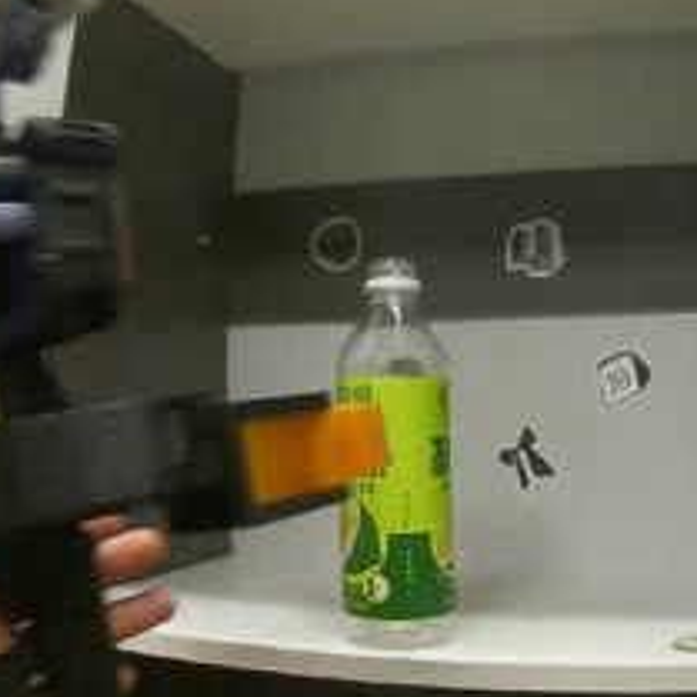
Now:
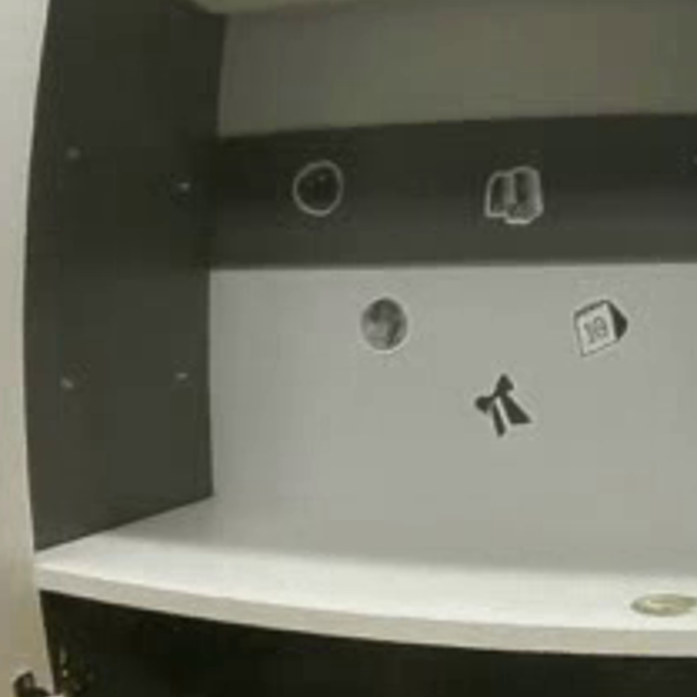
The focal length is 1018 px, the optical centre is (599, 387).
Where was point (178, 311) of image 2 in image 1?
[198, 367]
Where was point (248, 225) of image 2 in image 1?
[266, 280]
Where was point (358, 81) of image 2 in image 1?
[375, 135]
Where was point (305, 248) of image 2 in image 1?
[324, 303]
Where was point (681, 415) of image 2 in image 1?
out of view
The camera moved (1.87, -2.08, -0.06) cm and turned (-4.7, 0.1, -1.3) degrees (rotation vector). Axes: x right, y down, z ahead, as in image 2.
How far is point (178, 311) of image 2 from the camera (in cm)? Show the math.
In image 1: (198, 367)
Lens distortion: too large to triangulate
Depth ≈ 74.2 cm
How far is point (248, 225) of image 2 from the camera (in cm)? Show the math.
In image 1: (266, 280)
Lens distortion: too large to triangulate
Depth ≈ 82.4 cm
